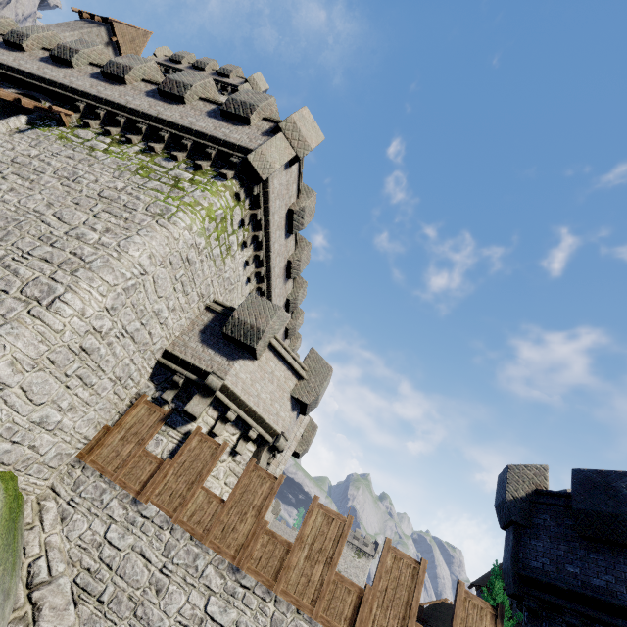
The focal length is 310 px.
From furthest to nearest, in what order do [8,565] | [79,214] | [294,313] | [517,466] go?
[294,313] > [517,466] > [79,214] > [8,565]

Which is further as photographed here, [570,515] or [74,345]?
[570,515]

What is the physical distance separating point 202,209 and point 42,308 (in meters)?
4.76

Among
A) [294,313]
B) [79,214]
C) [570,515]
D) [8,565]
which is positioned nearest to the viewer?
[8,565]

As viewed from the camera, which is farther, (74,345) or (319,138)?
(319,138)

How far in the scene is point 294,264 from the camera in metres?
16.2

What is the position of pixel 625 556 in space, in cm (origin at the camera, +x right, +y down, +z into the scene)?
(796, 621, 800)

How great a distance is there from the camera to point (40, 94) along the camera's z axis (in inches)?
496

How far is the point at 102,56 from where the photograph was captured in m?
14.3

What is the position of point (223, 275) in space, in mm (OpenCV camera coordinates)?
(-3362, -1415, 11758)

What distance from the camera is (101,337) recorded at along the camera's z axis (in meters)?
7.74

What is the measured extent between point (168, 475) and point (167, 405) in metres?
2.05

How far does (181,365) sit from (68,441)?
3.33 m

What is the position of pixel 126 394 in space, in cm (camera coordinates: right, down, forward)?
(-566, 245, 950)

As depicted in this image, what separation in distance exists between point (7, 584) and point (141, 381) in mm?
4946

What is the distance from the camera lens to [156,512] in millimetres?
8016

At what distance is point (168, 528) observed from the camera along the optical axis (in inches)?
309

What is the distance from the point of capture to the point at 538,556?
30.5 ft

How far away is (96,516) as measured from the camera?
7867mm

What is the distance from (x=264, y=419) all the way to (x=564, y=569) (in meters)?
9.55

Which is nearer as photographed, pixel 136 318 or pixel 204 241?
pixel 136 318

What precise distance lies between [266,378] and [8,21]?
21.7 metres

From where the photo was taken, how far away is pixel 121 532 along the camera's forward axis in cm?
772
